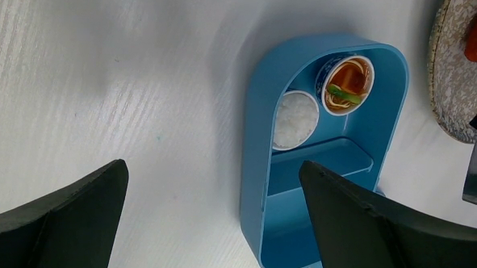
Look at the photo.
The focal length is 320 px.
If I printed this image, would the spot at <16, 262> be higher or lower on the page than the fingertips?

Lower

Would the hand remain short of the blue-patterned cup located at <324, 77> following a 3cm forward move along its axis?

Yep

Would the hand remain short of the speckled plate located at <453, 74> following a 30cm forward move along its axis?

Nope

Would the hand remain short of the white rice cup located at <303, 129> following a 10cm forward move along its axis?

Nope

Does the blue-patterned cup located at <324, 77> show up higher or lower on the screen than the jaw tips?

Higher

